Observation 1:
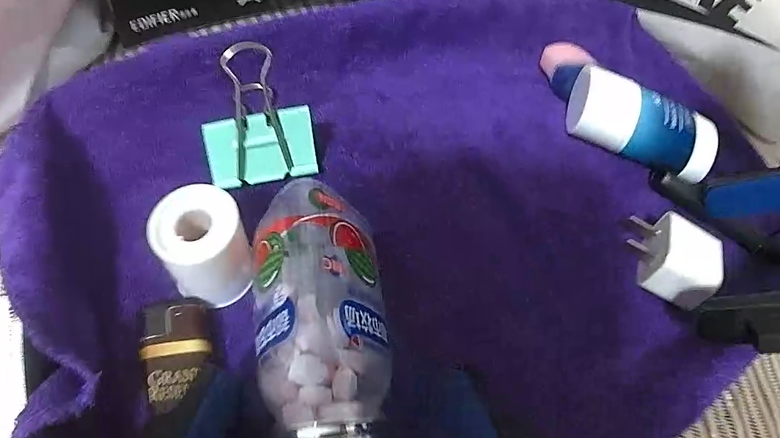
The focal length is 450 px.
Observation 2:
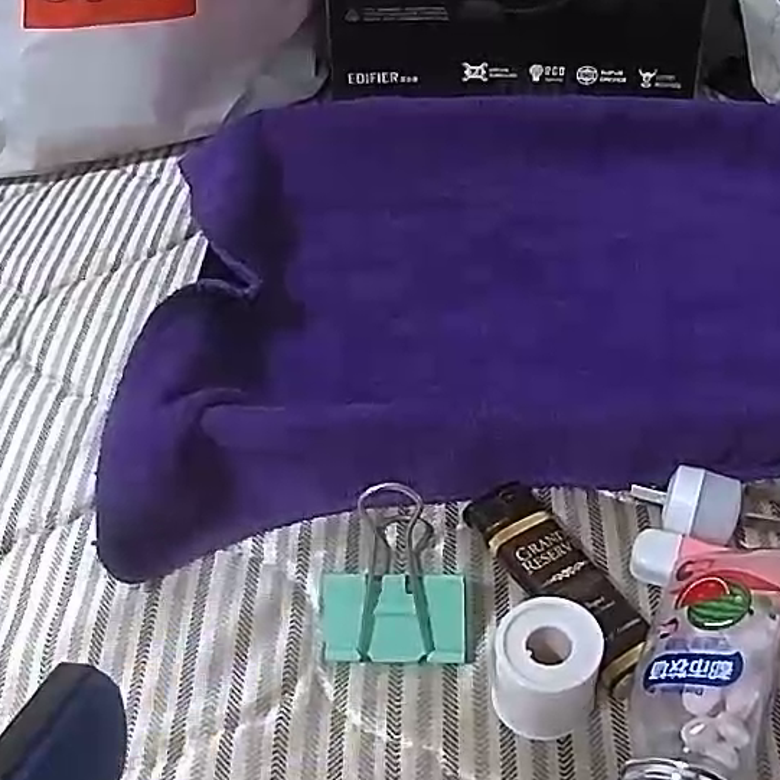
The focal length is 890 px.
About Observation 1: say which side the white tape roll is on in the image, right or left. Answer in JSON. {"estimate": "left"}
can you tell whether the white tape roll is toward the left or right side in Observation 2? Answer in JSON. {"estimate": "right"}
